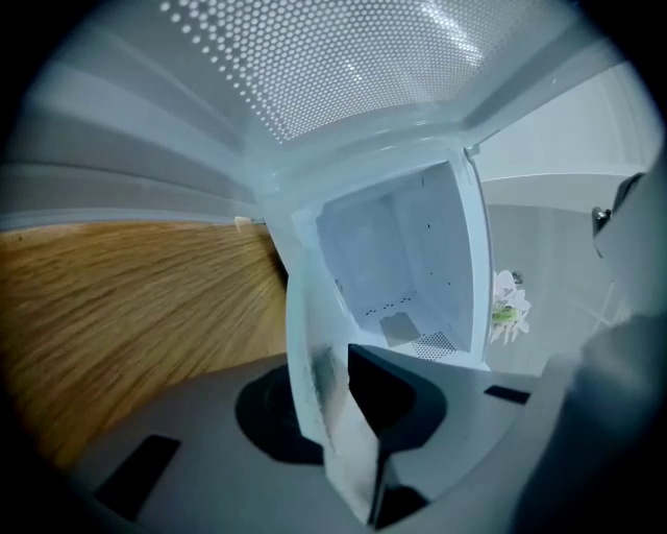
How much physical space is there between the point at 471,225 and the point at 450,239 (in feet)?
0.164

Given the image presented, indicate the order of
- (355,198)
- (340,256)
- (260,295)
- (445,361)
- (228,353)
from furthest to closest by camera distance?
(340,256), (355,198), (445,361), (260,295), (228,353)

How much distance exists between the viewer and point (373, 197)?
32.0 centimetres

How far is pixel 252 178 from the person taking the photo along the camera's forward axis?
0.077 meters

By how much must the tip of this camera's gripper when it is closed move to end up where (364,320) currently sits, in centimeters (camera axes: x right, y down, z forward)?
(7.0, 7.8, 27.2)

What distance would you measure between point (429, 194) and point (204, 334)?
268 millimetres

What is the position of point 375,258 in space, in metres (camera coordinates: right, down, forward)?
(0.105, -0.026, 0.382)

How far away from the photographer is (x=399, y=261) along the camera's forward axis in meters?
0.377

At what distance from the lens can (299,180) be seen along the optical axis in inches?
4.03

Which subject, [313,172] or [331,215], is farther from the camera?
[331,215]

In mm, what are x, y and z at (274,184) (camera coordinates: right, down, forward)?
(-39, -56, 93)

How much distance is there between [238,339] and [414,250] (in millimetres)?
356

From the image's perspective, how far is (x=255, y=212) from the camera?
0.116m

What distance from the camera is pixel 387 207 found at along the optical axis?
0.343m

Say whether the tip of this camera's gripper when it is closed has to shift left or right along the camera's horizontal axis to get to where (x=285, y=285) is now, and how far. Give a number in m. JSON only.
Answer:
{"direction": "left", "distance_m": 0.065}

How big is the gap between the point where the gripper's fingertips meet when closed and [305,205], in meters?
0.122

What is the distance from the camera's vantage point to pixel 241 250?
0.125m

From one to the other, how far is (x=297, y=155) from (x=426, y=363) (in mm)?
130

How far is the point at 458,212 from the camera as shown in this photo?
141mm

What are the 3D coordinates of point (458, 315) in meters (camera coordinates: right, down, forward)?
(0.198, 0.074, 0.206)

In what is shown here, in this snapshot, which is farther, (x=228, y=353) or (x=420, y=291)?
(x=420, y=291)

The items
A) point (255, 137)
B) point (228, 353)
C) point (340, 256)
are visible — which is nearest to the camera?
point (255, 137)

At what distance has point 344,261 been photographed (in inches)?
15.45

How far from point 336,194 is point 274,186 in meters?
0.065

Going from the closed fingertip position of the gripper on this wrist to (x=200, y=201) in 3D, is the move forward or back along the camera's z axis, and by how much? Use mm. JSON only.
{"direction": "back", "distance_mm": 44}
